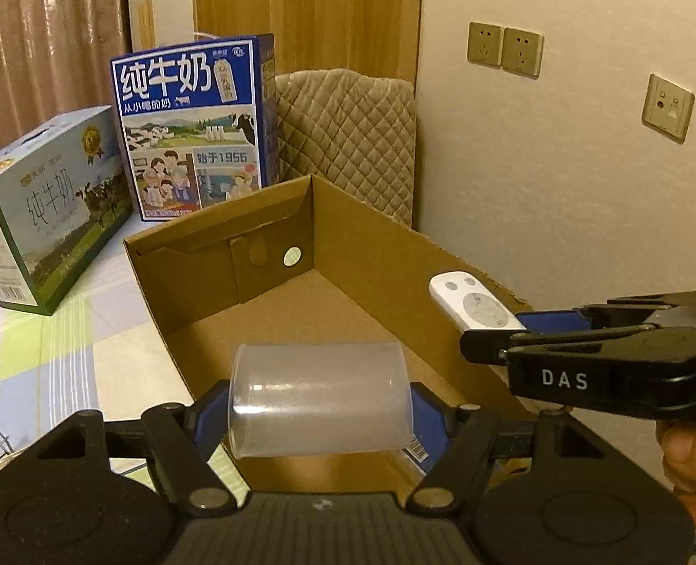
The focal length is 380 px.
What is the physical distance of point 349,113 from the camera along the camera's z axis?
678mm

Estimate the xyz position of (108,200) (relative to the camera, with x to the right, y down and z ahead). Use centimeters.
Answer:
(-36.9, -13.2, 50.5)

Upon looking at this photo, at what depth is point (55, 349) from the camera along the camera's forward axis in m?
0.349

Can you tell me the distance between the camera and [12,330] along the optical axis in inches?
14.13

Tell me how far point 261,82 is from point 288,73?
0.212 meters

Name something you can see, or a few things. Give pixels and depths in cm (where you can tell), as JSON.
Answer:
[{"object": "clear plastic cup", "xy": [319, 397]}, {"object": "desk", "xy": [49, 338], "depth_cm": 35.8}, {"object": "grey-green carton", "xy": [43, 205], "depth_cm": 35.9}, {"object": "open cardboard box", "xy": [368, 255], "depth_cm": 38.1}, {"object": "blue milk carton", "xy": [192, 128], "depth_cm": 46.7}]

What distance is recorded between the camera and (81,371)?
1.087 ft

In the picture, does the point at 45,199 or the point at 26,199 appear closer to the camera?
the point at 26,199

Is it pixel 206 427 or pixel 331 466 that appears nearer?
pixel 206 427

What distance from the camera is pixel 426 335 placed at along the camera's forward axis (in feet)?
1.167

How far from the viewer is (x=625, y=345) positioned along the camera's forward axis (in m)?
0.105

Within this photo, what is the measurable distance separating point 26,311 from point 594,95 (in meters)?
0.937

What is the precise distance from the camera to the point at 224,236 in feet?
1.195

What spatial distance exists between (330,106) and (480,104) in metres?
0.315

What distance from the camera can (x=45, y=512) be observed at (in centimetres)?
4.1

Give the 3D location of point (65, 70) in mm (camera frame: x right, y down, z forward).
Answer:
(-900, -710, 852)

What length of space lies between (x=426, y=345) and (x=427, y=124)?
65.0cm

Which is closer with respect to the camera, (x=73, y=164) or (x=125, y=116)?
(x=73, y=164)
